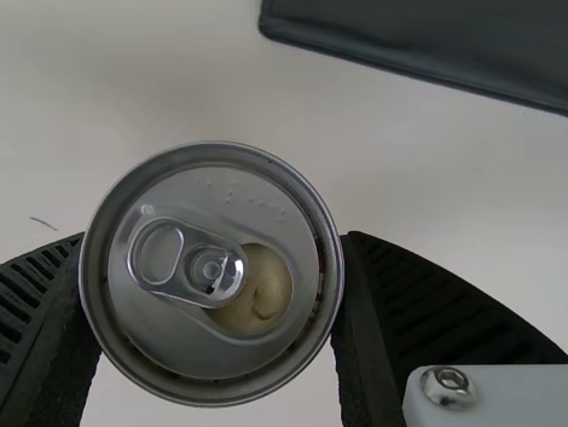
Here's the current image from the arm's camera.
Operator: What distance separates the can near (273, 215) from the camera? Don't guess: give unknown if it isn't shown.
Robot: The can near (273, 215) has a depth from the camera of 10.1 centimetres.
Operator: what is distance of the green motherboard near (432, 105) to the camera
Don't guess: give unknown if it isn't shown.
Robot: unknown
